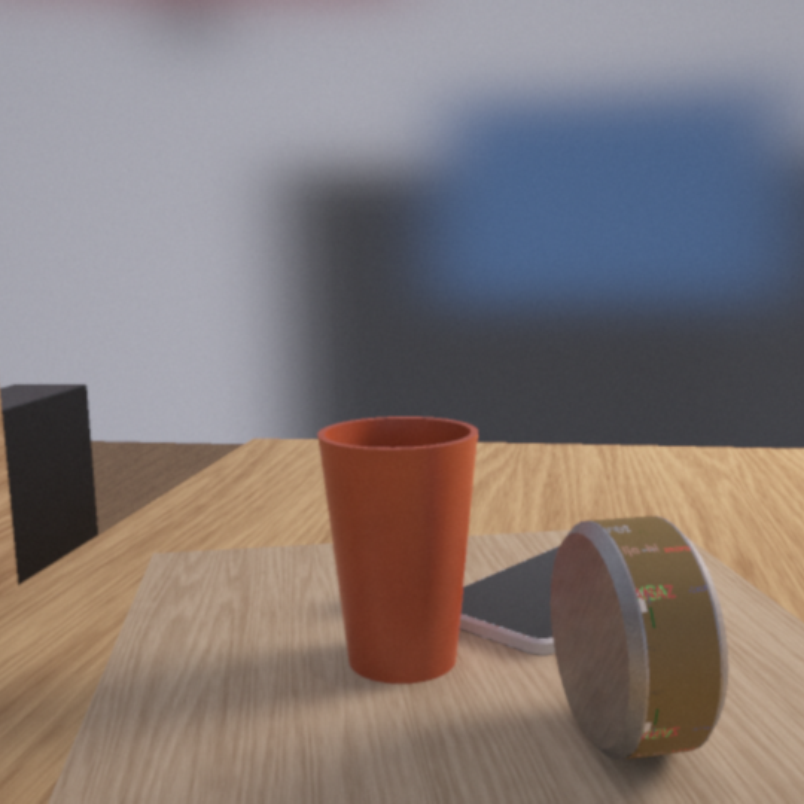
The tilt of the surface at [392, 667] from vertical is 6°.
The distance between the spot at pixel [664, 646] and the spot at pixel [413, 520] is 11.6cm.
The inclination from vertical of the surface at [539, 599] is 90°.
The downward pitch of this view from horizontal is 10°.
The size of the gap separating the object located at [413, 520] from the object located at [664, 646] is 4.3cm.
